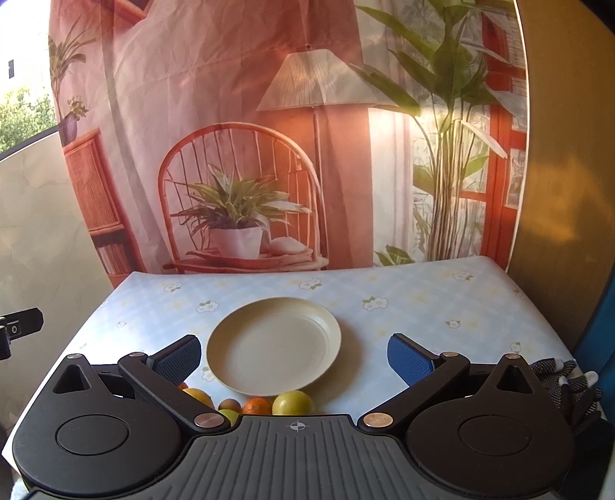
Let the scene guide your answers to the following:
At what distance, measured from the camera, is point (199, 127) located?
55.3 centimetres

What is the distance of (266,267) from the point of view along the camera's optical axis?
72.2 centimetres

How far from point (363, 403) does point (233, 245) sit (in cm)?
50.7

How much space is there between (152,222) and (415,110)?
2.297 feet

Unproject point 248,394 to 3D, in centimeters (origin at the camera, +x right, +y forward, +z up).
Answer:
(-5.8, 32.7, -15.5)

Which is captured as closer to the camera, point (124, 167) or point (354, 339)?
point (354, 339)

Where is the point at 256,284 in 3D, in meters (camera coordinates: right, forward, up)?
(-0.082, 0.586, -0.032)

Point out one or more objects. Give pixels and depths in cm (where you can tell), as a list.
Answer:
- cream plate (273, 344): 42.6 cm
- wooden wall (557, 192)
- yellow-green lemon (293, 402): 28.9 cm
- brown fruit (230, 404): 31.8 cm

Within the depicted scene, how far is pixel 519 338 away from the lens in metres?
0.343

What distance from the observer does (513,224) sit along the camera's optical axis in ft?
1.863

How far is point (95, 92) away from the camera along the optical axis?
50.0 centimetres

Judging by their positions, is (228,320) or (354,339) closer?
(354,339)

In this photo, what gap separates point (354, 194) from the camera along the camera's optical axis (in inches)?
23.99

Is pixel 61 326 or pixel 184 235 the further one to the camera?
pixel 61 326

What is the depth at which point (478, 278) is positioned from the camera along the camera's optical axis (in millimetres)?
490

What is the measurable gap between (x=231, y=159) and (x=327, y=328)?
41.3 centimetres

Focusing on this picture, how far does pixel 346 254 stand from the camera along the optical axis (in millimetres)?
696

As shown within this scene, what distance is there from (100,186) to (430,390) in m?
0.870
